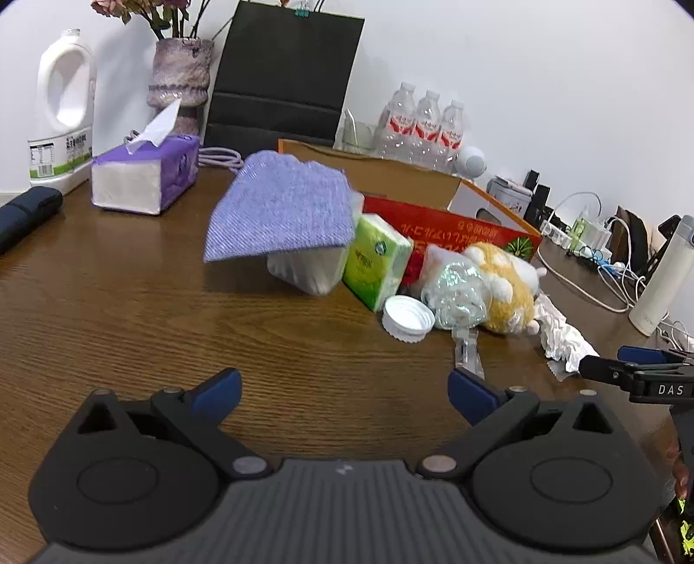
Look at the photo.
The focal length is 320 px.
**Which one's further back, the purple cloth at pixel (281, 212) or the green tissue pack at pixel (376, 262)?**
the green tissue pack

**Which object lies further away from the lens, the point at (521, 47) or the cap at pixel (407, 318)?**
the point at (521, 47)

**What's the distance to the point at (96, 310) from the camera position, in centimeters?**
approx. 18.1 cm

